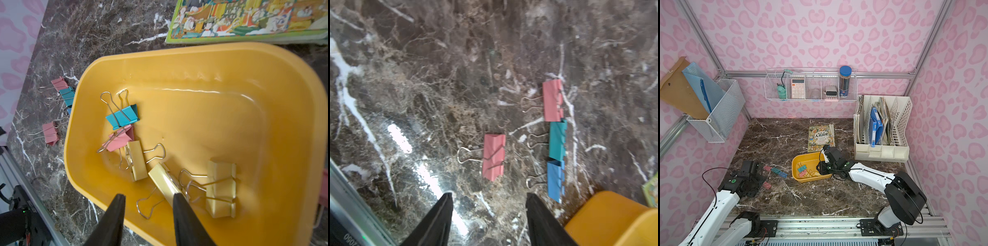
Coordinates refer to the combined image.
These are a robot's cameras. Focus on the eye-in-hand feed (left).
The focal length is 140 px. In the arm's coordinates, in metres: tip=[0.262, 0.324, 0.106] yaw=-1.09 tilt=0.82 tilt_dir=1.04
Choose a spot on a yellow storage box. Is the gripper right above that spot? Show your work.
Yellow storage box: at (271, 96)
Where the gripper would land: (178, 183)
Gap right in the image ≈ 0.091 m
Gap up in the image ≈ 0.079 m
Image right, in the arm's axes = (cos(yaw), sin(yaw)) = (cos(-1.09), sin(-1.09)) = (0.462, -0.887)
Image up, in the arm's axes = (-sin(yaw), cos(yaw)) = (0.887, 0.462)
Move = gap right · image right + gap up · image up = 0.091 · (0.462, -0.887) + 0.079 · (0.887, 0.462) = (0.112, -0.044) m
New position = tip + move = (0.262, 0.324) + (0.112, -0.044) = (0.374, 0.280) m
Distance to move = √(0.112² + (-0.044)²) = 0.120 m
Lined up (within 0.02 m)? 0.120 ≥ 0.02, so no
